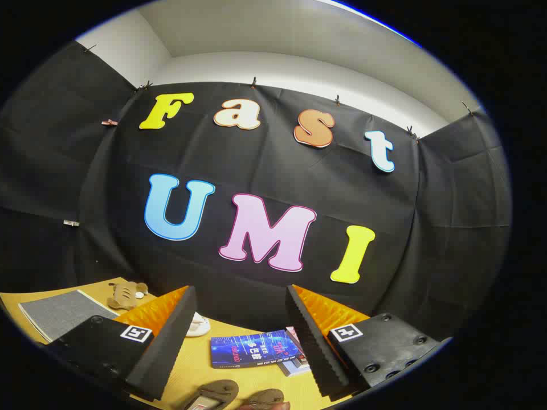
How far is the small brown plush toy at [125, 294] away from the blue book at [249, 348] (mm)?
~535 mm
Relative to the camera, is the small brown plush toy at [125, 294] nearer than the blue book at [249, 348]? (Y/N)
N
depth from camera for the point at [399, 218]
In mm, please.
~796 mm
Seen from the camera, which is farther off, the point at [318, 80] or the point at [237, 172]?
The point at [318, 80]
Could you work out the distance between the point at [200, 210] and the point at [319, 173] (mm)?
~551 mm
